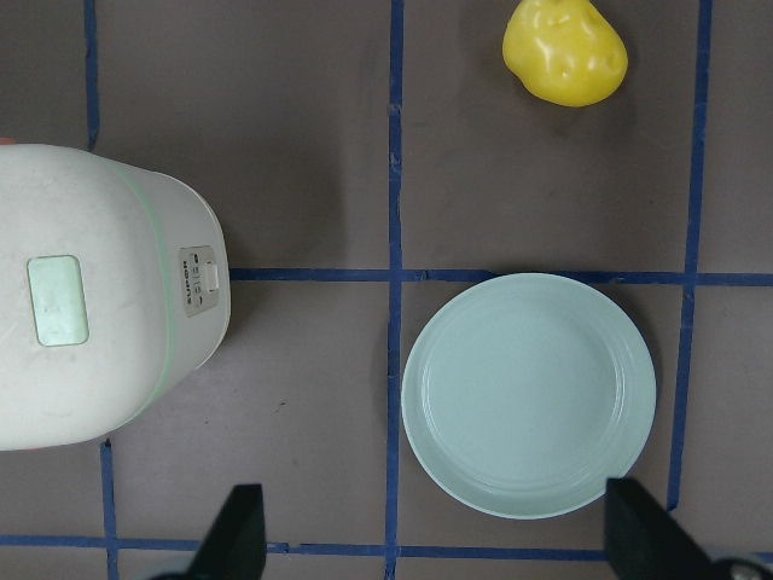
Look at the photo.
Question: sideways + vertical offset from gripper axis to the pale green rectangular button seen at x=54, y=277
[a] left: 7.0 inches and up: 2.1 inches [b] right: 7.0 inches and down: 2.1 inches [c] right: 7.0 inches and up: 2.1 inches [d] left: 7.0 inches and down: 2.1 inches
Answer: [a]

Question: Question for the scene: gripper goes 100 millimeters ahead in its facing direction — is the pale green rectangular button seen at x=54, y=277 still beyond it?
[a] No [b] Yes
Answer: [b]

